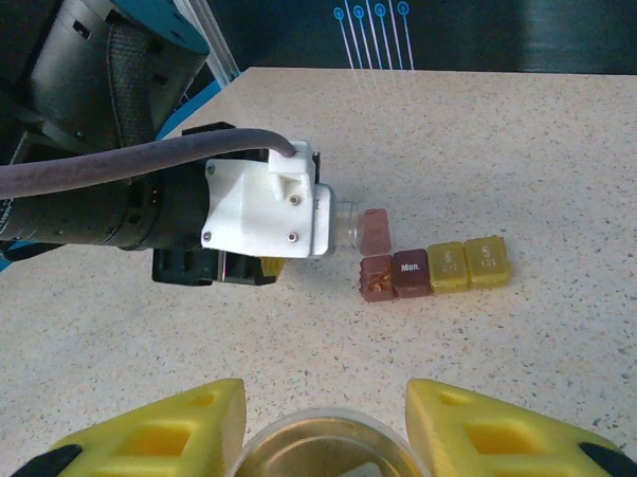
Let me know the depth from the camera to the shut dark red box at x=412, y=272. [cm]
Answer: Roughly 33.2cm
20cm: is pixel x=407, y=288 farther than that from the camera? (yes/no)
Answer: Yes
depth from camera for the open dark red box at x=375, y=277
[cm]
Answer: Roughly 34.2cm
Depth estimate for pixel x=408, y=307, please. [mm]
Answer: Roughly 338mm
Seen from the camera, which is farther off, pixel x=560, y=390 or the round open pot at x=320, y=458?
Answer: Pixel x=560, y=390
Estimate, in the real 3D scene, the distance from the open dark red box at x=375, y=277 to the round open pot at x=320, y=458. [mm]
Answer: Roughly 272mm
